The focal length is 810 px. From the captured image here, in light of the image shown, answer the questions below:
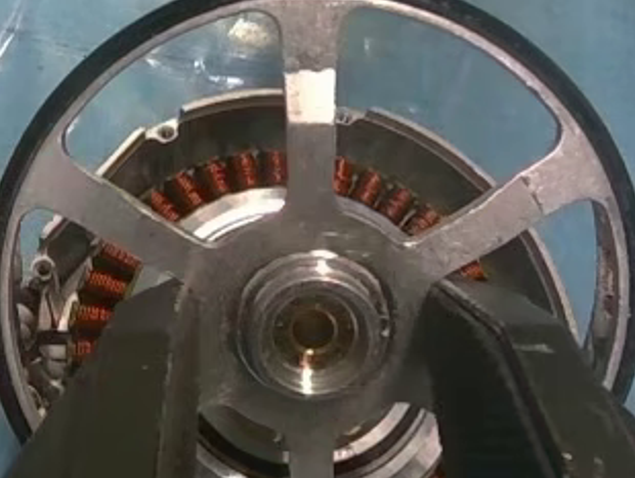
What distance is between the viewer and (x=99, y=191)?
0.311ft

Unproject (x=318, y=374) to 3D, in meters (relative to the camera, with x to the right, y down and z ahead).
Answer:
(0.000, 0.016, 0.097)

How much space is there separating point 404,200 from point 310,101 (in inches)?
1.72

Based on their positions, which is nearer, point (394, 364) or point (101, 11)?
point (394, 364)

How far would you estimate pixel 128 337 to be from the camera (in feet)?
0.25

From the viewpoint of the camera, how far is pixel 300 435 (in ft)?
0.33

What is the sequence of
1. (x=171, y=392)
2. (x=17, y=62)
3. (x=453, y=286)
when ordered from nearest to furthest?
(x=171, y=392)
(x=453, y=286)
(x=17, y=62)

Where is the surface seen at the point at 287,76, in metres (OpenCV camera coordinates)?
(-0.004, -0.018, 0.092)

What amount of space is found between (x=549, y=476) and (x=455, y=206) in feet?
0.23

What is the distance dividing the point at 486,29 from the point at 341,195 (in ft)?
0.14

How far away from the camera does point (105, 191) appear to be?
0.10 metres

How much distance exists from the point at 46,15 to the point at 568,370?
16.6 centimetres

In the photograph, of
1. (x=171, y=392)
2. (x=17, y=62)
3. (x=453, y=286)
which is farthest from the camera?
(x=17, y=62)

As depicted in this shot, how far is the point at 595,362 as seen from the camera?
11.6 cm

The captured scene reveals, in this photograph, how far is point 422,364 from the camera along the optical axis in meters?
0.10

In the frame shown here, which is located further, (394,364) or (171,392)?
(394,364)

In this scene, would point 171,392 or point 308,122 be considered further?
point 308,122

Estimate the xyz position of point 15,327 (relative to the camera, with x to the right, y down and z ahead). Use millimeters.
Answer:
(-44, 13, 114)

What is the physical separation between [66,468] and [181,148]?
0.07 metres

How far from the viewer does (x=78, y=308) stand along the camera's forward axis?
0.12 meters

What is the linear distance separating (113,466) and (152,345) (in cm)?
1.5

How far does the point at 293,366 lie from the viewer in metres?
0.10

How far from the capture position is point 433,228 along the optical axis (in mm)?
99
